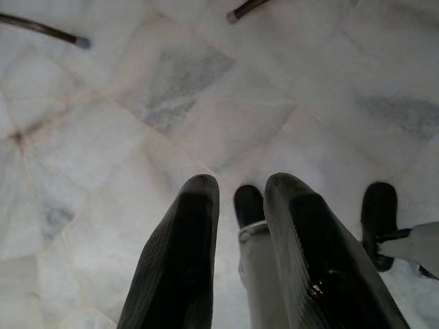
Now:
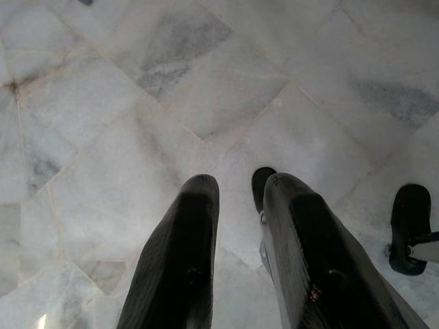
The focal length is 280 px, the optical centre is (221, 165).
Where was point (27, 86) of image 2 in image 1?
[32, 135]
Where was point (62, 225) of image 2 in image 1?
[81, 273]
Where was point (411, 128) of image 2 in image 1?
[422, 140]
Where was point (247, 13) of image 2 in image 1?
[247, 42]
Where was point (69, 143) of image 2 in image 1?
[81, 188]
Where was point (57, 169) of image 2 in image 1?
[71, 216]
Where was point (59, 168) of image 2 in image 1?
[73, 214]
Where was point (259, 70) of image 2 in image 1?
[265, 97]
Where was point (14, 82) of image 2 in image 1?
[18, 133]
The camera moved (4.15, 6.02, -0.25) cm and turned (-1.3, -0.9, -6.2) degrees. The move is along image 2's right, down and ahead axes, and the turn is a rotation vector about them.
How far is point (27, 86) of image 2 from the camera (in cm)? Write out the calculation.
Match in image 1: (32, 135)
Lens distortion: small
Without the rotation = (32, 135) rotated by (1.3, 0.9, 6.2) degrees = (42, 109)
Disparity in y = 109 - 86 = 23 px
Pixels from centre = 109 - 165 = -56 px
Depth = (focal length * move down - pixels from centre * move ahead) / disparity = (280 * 6.02 - (-56) * (-0.25)) / 23 = (1685.6 - 14) / 23 = 1671.6 / 23 = 72.7 cm
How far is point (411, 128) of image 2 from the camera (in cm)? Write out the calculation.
Match in image 1: (422, 140)
Lens distortion: small
Without the rotation = (422, 140) rotated by (1.3, 0.9, 6.2) degrees = (431, 156)
Disparity in y = 156 - 128 = 28 px
Pixels from centre = 156 - 165 = -9 px
Depth = (focal length * move down - pixels from centre * move ahead) / disparity = (280 * 6.02 - (-9) * (-0.25)) / 28 = (1685.6 - 2.25) / 28 = 1683.35 / 28 = 60.1 cm
